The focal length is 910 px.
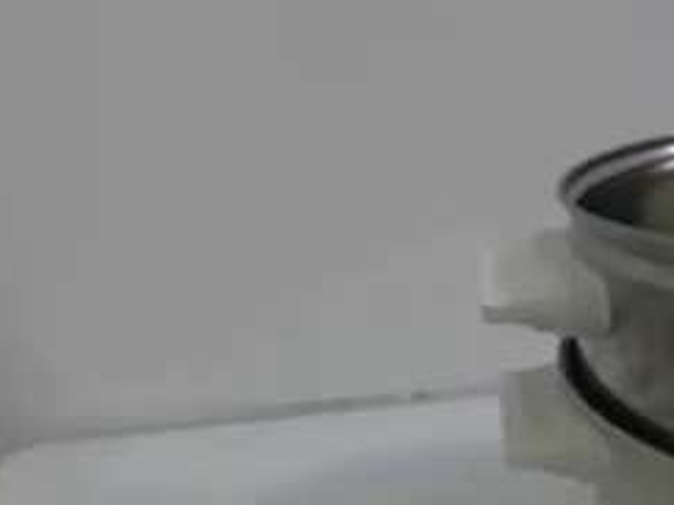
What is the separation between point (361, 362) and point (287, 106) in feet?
0.668

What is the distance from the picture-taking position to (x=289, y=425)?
699 millimetres

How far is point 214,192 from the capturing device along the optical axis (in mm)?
689

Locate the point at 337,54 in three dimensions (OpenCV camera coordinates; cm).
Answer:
(0.1, -14.0, 66.0)

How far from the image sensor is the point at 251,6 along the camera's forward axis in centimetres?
65.5

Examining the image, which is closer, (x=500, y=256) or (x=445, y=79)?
(x=500, y=256)

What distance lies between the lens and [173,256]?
703 millimetres

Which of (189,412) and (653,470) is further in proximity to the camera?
(189,412)

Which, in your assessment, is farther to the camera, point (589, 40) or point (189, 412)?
point (189, 412)

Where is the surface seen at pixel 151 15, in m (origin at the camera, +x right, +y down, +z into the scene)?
(-0.130, -0.166, 0.661)

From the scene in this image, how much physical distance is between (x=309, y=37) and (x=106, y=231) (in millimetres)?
210

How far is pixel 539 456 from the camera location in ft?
1.108

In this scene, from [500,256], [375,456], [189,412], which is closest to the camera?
[500,256]

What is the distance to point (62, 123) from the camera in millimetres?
683

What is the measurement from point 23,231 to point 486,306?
1.565 ft

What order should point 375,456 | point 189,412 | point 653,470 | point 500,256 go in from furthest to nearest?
point 189,412
point 375,456
point 500,256
point 653,470

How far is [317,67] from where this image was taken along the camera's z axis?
2.174 feet

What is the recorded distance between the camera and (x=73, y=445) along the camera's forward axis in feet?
2.342

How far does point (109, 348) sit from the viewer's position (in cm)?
72.3

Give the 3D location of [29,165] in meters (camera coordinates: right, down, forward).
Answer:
(-0.228, -0.064, 0.692)

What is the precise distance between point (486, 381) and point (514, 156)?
0.177 m

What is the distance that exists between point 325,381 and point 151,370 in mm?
139

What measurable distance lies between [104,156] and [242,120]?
107 millimetres
